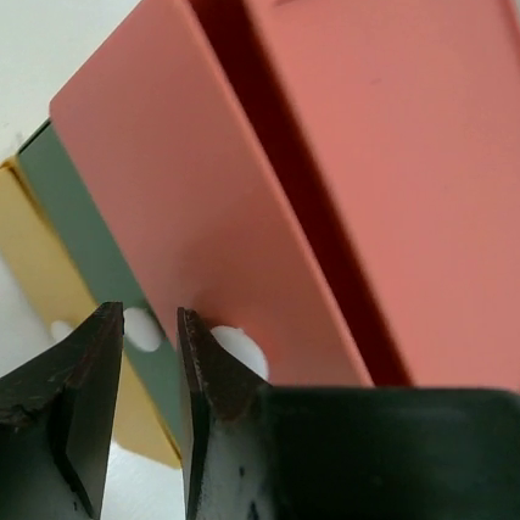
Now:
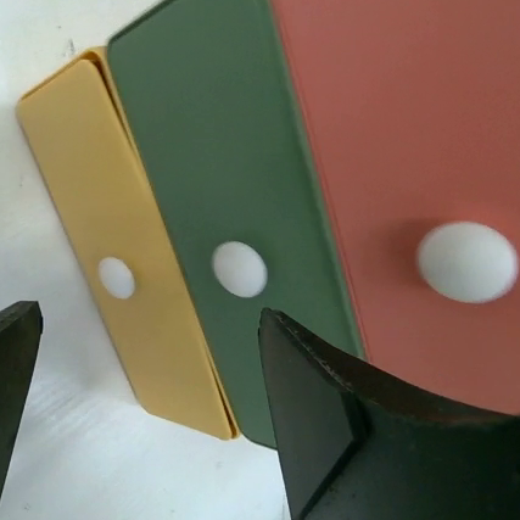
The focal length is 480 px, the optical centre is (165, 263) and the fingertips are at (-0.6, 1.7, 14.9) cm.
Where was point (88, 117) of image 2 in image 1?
[18, 211]
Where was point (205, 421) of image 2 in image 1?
[160, 452]
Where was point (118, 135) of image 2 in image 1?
[40, 226]
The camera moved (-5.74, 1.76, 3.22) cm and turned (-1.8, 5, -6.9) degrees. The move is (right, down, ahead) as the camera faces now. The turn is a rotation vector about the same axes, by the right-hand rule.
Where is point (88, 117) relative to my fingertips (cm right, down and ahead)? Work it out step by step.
Same point in image 1: (18, 211)
Lens distortion: small
Corrected for the turn = (18, 211) rotated by (1.8, -5, 6.9) degrees = (-21, 173)
Disparity in x = -21 − 88 = -109 px
Pixels from centre = -21 − 165 = -186 px
Depth = (focal length × move right − pixels from centre × move ahead) ÷ disparity = (480 × (-5.74) − (-186) × 3.22) ÷ (-109) = (-2755.2 − (-598.92)) ÷ (-109) = -2156.28 ÷ (-109) = 19.8 cm
Right of the camera = (x − centre x) × depth ÷ focal length = (88 − 165) × 19.8 ÷ 480 = -3.2 cm
Down from the camera = (y − centre y) × depth ÷ focal length = (117 − 263) × 19.8 ÷ 480 = -6.0 cm
From the fingertips = (right, down, depth) − fingertips = (-3.2, -6.0, 19.8) − (-0.6, 1.7, 14.9) = (-2.6, -7.7, 4.9) cm
Would the fingertips close on that exact spot? no
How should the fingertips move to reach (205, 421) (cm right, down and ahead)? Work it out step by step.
Same point in image 1: (160, 452)
Lens distortion: small
Corrected for the turn = (160, 452) rotated by (1.8, -5, 6.9) degrees = (97, 432)
Disparity in x = 97 − 205 = -108 px
Pixels from centre = 97 − 165 = -68 px
Depth = (focal length × move right − pixels from centre × move ahead) ÷ disparity = (480 × (-5.74) − (-68) × 3.22) ÷ (-108) = (-2755.2 − (-218.96)) ÷ (-108) = -2536.24 ÷ (-108) = 23.5 cm
Right of the camera = (x − centre x) × depth ÷ focal length = (205 − 165) × 23.5 ÷ 480 = 2.0 cm
Down from the camera = (y − centre y) × depth ÷ focal length = (421 − 263) × 23.5 ÷ 480 = 7.7 cm
From the fingertips = (right, down, depth) − fingertips = (2.0, 7.7, 23.5) − (-0.6, 1.7, 14.9) = (2.6, 6.0, 8.6) cm
Would the fingertips close on that exact spot? no
